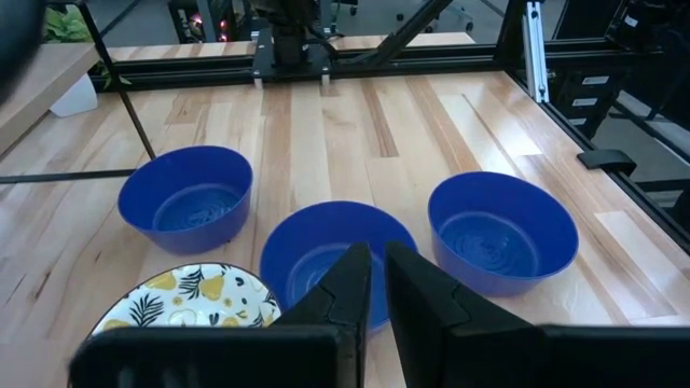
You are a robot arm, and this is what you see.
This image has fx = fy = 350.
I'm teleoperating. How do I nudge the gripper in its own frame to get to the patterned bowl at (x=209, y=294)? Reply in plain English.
You'd move 115 mm left, 103 mm down and 125 mm forward.
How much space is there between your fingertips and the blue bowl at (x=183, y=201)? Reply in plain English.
My estimate: 336 mm.
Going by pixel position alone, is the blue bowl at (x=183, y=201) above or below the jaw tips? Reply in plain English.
The blue bowl at (x=183, y=201) appears above the jaw tips in the shot.
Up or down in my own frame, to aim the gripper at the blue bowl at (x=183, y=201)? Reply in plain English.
To aim directly at the blue bowl at (x=183, y=201), the end effector must shift, in its own frame, down.
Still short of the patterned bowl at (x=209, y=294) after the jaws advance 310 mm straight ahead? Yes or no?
no
